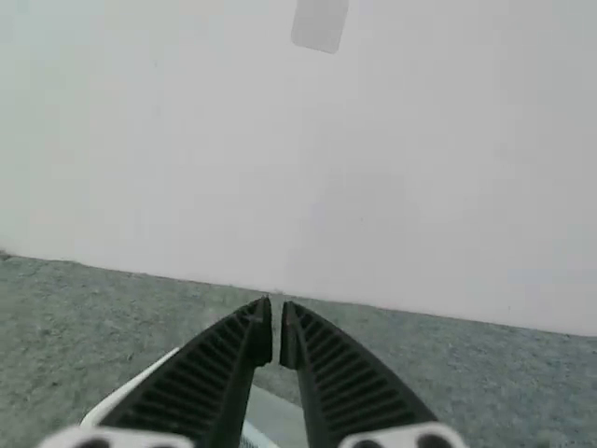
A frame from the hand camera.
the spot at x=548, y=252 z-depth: 567 millimetres
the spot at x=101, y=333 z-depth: 461 millimetres
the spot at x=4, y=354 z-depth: 413 millimetres
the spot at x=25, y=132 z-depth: 574 millimetres
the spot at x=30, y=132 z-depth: 574 millimetres
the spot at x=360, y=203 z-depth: 565 millimetres
